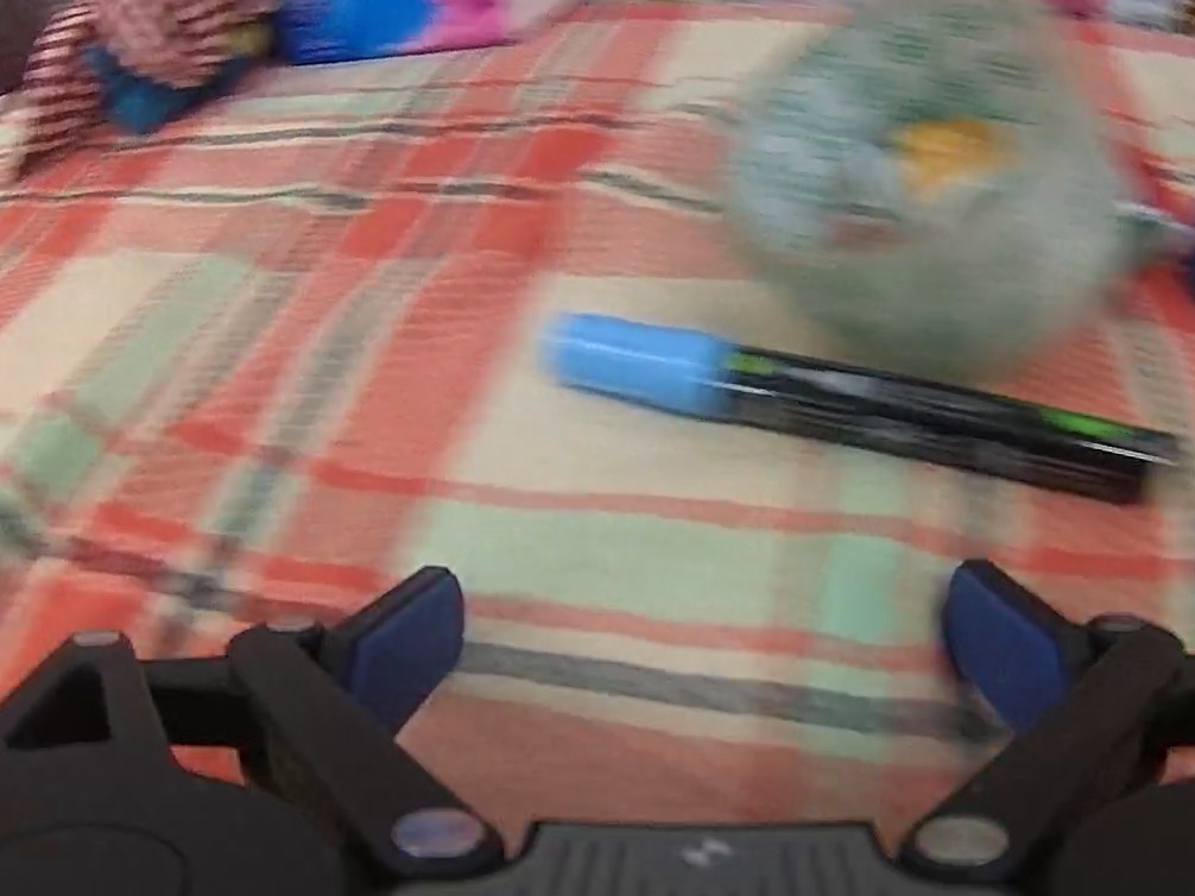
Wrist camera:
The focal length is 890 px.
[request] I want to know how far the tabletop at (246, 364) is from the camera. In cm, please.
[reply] 21.1
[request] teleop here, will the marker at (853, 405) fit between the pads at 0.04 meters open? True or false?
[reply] True.
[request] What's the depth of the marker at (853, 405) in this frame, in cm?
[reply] 18.1
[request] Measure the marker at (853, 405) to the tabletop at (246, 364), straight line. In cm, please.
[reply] 15.4
